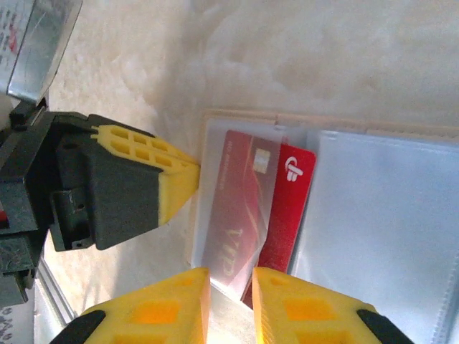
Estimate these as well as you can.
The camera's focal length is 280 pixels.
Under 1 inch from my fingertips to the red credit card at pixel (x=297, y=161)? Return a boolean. false
